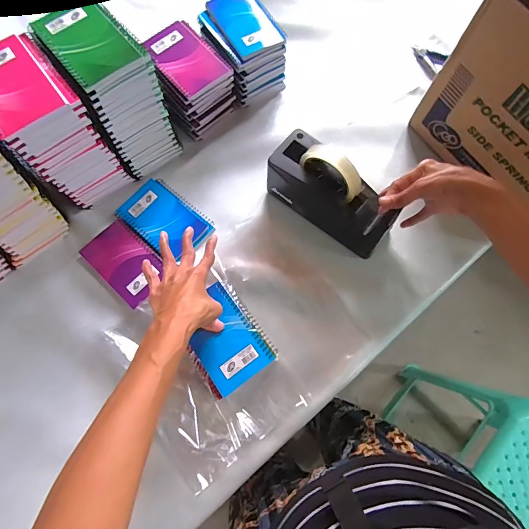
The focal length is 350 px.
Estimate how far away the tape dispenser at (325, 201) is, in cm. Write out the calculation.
Edges: (272, 153), (384, 236)
True size: about 20.7 cm
Size in the image = sqrt((384 - 272)^2 + (236 - 153)^2) = 139 px
Depth = focal length * true size / size in the image = 350 * 20.7 / 139 = 52.1 cm
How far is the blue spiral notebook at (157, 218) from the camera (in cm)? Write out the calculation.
Edges: (138, 189), (198, 247)
True size: about 13.5 cm
Size in the image = sqrt((198 - 138)^2 + (247 - 189)^2) = 83 px
Depth = focal length * true size / size in the image = 350 * 13.5 / 83 = 56.9 cm
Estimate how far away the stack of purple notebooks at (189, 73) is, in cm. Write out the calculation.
Edges: (157, 33), (221, 117)
True size: about 17.7 cm
Size in the image = sqrt((221 - 157)^2 + (117 - 33)^2) = 106 px
Depth = focal length * true size / size in the image = 350 * 17.7 / 106 = 58.4 cm
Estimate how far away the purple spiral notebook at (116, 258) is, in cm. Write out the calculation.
Edges: (89, 241), (146, 298)
True size: about 12.5 cm
Size in the image = sqrt((146 - 89)^2 + (298 - 241)^2) = 81 px
Depth = focal length * true size / size in the image = 350 * 12.5 / 81 = 54.0 cm
